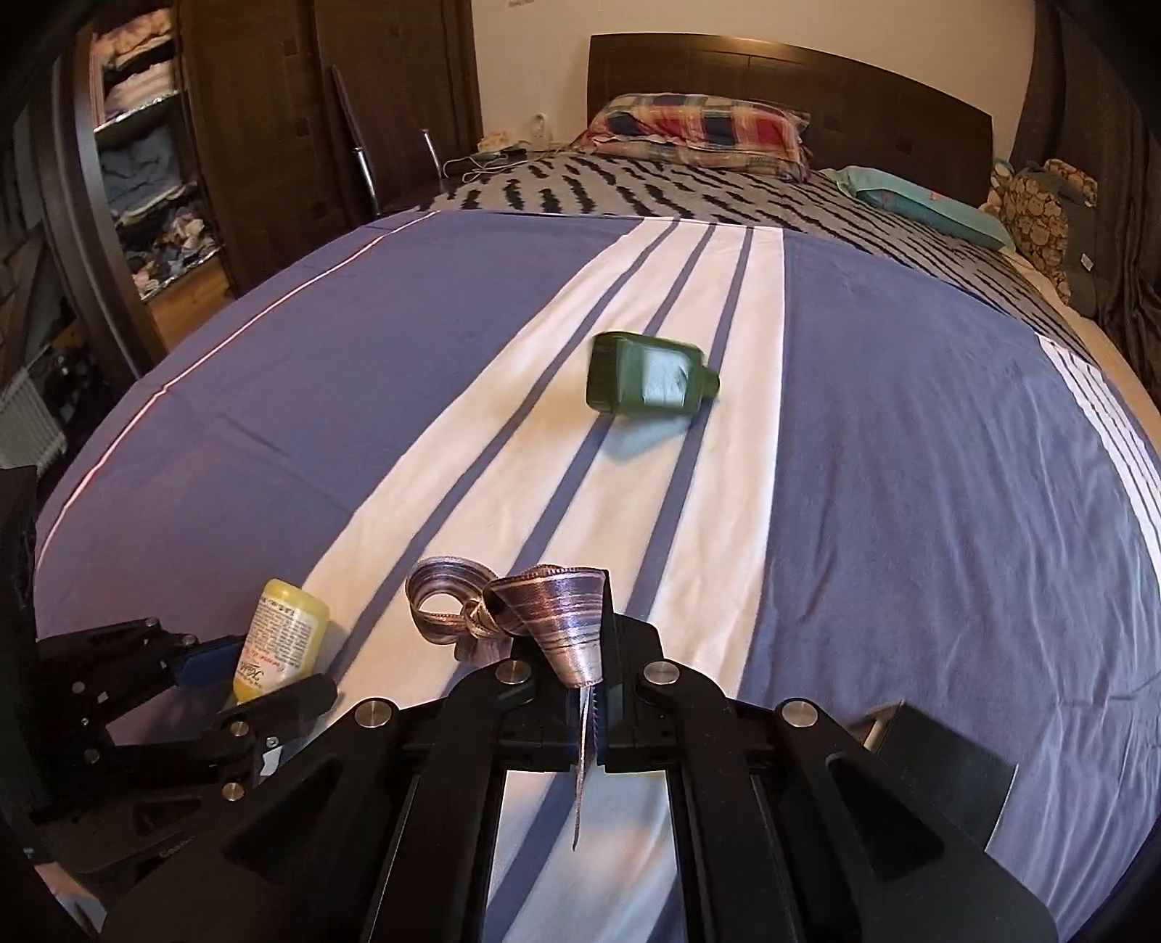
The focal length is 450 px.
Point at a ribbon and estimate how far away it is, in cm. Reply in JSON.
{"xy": [559, 617], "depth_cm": 8.4}
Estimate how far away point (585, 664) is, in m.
0.079
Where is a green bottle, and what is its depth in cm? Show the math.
Pixel: (649, 373)
Edge pixels: (648, 414), (658, 337)
Apparent size = √((658 − 648)² + (414 − 337)²) = 78 px
Real size ≈ 4.0 cm
Depth = focal length × real size ÷ apparent size = 450 × 4.0 ÷ 78 = 23.1 cm
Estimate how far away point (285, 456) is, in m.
0.252
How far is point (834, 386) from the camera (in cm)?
26.5
